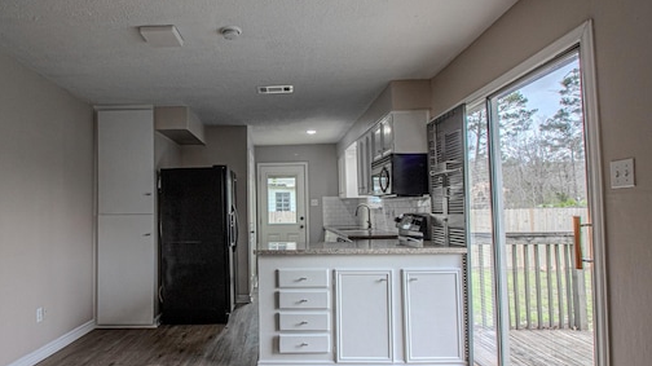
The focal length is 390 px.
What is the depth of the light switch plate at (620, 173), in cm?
154.3
